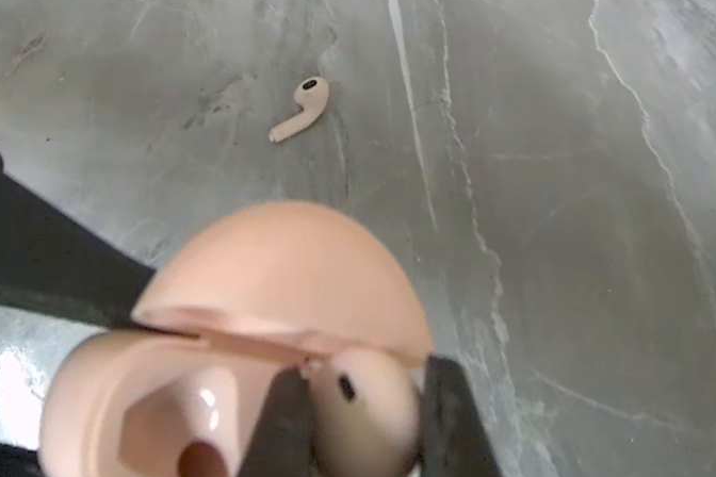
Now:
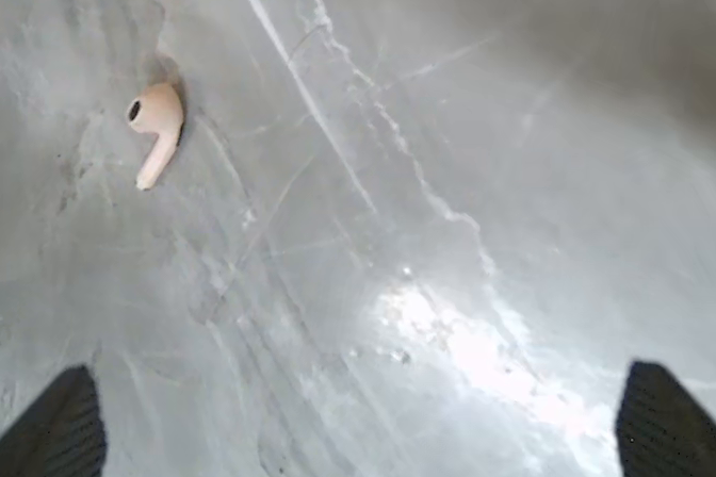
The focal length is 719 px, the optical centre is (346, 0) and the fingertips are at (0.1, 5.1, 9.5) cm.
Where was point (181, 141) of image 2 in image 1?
[314, 123]
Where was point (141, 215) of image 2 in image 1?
[254, 158]
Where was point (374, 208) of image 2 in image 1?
[435, 224]
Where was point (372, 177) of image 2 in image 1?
[441, 205]
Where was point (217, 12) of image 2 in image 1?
[375, 58]
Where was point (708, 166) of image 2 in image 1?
[641, 281]
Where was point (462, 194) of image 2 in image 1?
[497, 239]
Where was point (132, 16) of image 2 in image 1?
[309, 30]
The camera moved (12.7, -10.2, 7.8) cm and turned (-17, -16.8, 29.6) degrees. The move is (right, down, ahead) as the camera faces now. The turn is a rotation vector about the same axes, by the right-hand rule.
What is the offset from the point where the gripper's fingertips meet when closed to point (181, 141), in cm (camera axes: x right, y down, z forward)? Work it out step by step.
In image 1: (314, 123)
Lens distortion: small
Without the rotation = (314, 123) rotated by (17, 16.8, -29.6) degrees = (532, -139)
Shift in x = 532 − 181 = 351 px
Pixels from centre = 532 − 346 = 186 px
Depth = (focal length × move right − pixels from centre × move ahead) / shift = (719 × 12.7 − 186 × 7.8) / 351 = (9131.3 − 1450.8) / 351 = 7680.5 / 351 = 21.9 cm
Right of the camera ≈ -5.0 cm
Down from the camera ≈ 4.0 cm
From the fingertips = (right, down, depth) − fingertips = (-5.0, 4.0, 21.9) − (0.1, 5.1, 9.5) = (-5.1, -1.1, 12.4) cm
Between the fingers? no
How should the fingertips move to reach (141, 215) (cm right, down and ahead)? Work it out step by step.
In image 1: (254, 158)
Lens distortion: small
Without the rotation = (254, 158) rotated by (17, 16.8, -29.6) degrees = (494, -79)
Shift in x = 494 − 141 = 353 px
Pixels from centre = 494 − 346 = 148 px
Depth = (focal length × move right − pixels from centre × move ahead) / shift = (719 × 12.7 − 148 × 7.8) / 353 = (9131.3 − 1154.4) / 353 = 7976.9 / 353 = 22.6 cm
Right of the camera ≈ -6.5 cm
Down from the camera ≈ 6.3 cm
From the fingertips = (right, down, depth) − fingertips = (-6.5, 6.3, 22.6) − (0.1, 5.1, 9.5) = (-6.6, 1.2, 13.1) cm
Between the fingers? no
